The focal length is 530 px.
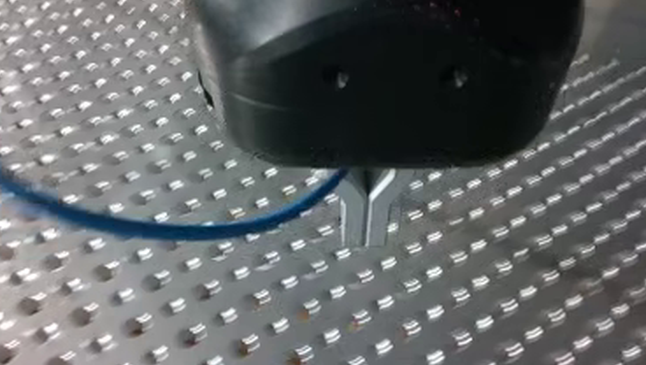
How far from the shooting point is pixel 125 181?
243 mm

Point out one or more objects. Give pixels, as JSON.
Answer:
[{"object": "blue cable", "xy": [164, 227]}]

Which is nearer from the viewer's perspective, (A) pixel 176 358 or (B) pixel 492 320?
(A) pixel 176 358

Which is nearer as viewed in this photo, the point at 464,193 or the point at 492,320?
the point at 492,320

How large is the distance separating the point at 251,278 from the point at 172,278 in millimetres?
31

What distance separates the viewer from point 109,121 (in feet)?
0.88

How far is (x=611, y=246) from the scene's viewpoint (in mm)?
251

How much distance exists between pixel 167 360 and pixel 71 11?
23.9 cm

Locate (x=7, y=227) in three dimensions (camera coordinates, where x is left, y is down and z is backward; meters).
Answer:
(0.129, 0.018, -0.220)

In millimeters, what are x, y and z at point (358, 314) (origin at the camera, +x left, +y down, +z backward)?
(-14, 53, -210)

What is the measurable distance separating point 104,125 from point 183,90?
4.6 cm

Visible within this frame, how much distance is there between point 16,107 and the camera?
27.0 cm

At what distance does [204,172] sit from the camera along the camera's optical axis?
9.97 inches

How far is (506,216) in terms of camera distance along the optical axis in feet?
0.84

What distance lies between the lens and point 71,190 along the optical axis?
23.7 centimetres

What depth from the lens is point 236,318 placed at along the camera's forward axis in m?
0.20

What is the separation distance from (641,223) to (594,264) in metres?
0.04
